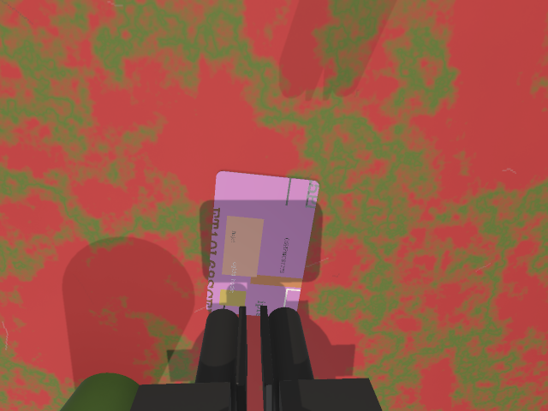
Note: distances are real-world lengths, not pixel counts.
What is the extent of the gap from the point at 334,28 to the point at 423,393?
23.3 centimetres

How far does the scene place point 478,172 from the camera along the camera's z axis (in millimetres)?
181

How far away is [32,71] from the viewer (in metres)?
0.15

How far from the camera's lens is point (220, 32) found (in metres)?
0.15

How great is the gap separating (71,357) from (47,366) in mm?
17

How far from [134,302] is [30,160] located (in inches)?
3.70

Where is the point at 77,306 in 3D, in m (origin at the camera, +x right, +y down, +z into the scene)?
(-0.115, 0.059, 0.187)

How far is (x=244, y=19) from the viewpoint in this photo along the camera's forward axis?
0.15 m

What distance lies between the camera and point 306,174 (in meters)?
0.17

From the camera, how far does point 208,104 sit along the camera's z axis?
0.16m

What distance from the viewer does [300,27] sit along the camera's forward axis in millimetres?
151

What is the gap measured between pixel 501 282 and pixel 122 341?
23.1 centimetres

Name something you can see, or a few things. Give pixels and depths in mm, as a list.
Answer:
- card (259, 241): 182 mm

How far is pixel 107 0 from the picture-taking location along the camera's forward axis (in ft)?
0.46

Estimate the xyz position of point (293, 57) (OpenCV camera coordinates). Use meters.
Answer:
(0.009, -0.069, 0.155)
